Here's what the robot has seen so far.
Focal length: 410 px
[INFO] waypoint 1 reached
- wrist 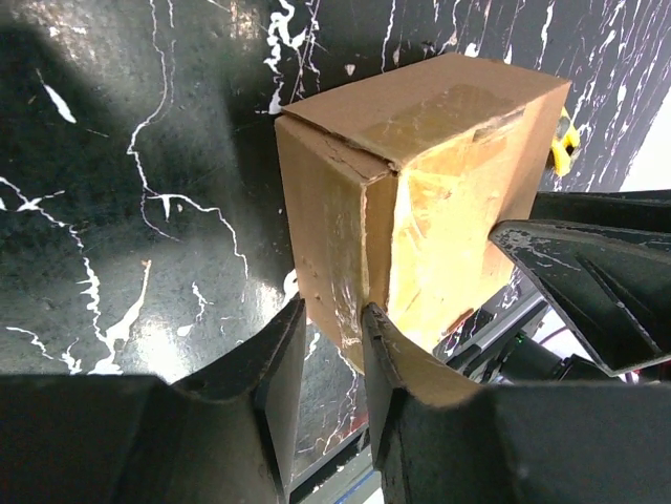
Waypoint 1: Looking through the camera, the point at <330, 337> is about 19.3 cm away.
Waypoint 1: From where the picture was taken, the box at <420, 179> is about 12.2 cm away.
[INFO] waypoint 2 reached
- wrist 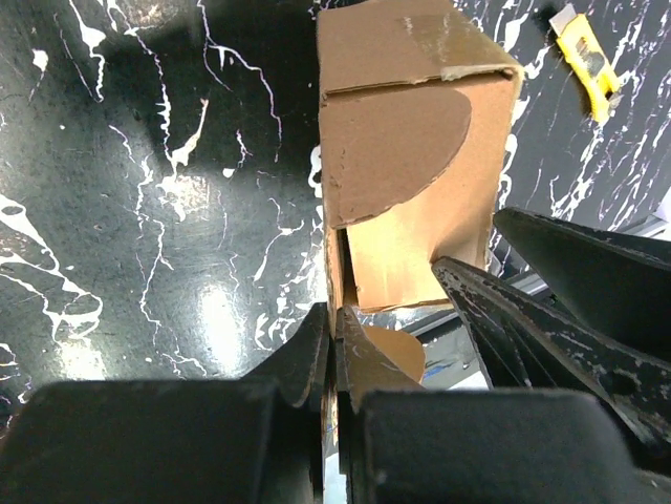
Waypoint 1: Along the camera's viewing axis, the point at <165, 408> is 3.7 cm out.
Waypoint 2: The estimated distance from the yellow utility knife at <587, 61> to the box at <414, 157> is 27.1 cm.
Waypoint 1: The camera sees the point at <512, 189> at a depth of 17.4 cm.
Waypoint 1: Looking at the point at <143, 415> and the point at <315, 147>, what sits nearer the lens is the point at <143, 415>.
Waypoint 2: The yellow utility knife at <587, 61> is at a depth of 31.2 cm.
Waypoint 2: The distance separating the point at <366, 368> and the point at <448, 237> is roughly 9.8 cm.
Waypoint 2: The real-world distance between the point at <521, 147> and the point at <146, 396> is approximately 37.2 cm.
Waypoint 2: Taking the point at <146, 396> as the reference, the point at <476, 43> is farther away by 10.8 cm.
